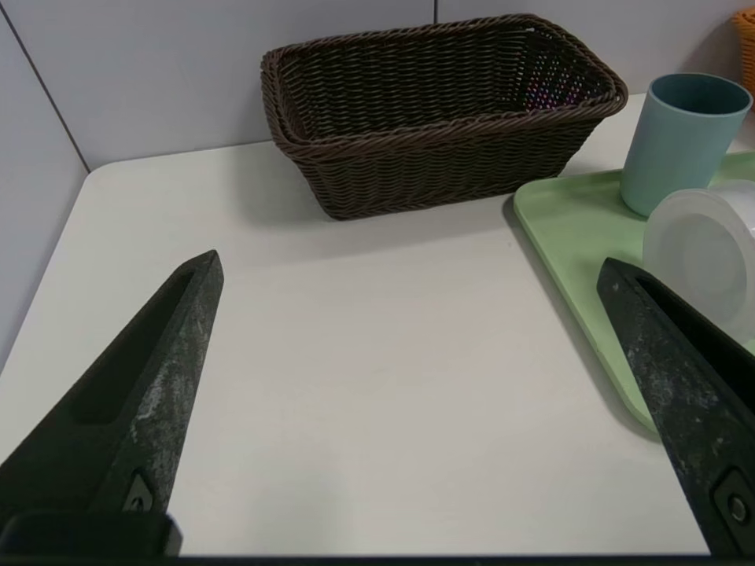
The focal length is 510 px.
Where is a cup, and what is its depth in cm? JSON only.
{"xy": [681, 138], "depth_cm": 38.1}
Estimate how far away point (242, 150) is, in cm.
57.5
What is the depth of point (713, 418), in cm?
8.1
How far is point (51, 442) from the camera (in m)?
0.069
